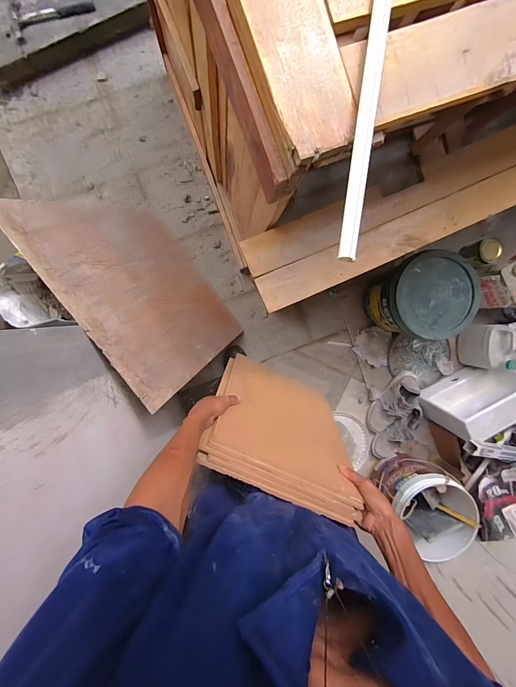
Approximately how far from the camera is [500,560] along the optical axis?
1136 mm

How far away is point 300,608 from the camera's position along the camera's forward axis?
20.5cm

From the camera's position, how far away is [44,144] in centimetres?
118.9

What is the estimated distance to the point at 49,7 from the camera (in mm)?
1057

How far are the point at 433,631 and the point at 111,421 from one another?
2.108ft

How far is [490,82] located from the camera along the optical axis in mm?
398

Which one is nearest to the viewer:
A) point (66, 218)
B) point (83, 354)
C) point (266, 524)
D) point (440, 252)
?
point (266, 524)

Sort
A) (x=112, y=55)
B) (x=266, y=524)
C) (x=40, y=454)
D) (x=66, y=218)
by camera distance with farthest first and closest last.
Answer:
1. (x=112, y=55)
2. (x=66, y=218)
3. (x=40, y=454)
4. (x=266, y=524)

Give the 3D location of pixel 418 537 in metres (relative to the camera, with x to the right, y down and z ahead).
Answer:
(0.615, 0.744, 1.202)

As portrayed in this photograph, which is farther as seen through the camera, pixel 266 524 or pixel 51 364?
pixel 51 364

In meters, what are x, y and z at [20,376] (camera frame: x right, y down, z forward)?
(-0.357, 0.050, 0.472)

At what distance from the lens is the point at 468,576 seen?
3.680ft

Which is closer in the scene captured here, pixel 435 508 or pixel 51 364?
pixel 51 364

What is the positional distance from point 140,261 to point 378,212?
0.729 m

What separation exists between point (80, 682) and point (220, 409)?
425mm

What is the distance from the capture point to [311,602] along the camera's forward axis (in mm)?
212

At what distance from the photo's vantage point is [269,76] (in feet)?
1.215

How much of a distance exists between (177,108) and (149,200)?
14.39 inches

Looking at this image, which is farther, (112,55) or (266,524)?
(112,55)

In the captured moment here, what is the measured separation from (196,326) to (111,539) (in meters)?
0.861

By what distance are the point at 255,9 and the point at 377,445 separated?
1.442 metres

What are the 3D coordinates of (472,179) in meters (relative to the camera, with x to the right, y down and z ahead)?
(0.507, -0.388, 0.741)

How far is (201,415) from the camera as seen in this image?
53.4cm
